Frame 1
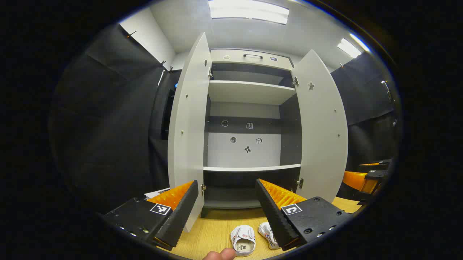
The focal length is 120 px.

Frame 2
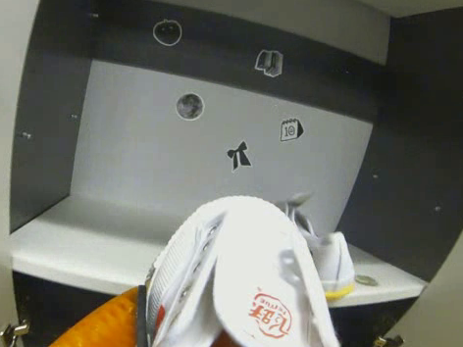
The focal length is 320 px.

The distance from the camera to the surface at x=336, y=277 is 9 inches.
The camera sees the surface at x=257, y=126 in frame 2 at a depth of 17 inches.
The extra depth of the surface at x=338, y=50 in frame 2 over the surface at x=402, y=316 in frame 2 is 3 inches.
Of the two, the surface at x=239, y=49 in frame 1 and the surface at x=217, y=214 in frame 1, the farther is the surface at x=239, y=49 in frame 1.
